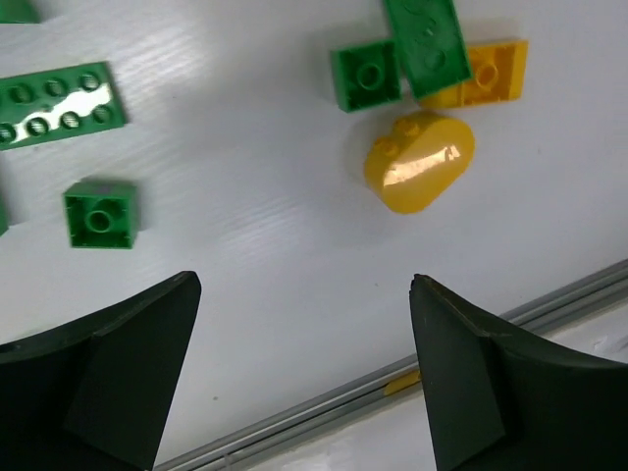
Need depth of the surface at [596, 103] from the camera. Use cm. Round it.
The depth of the surface at [596, 103] is 26 centimeters.

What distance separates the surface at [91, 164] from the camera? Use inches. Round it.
The surface at [91, 164] sits 8 inches from the camera.

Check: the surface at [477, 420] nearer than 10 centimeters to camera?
yes

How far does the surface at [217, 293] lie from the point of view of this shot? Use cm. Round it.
Looking through the camera, the surface at [217, 293] is about 27 centimeters away.

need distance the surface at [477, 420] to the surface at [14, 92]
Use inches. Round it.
The surface at [477, 420] and the surface at [14, 92] are 9 inches apart.

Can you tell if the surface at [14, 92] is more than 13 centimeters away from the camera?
yes

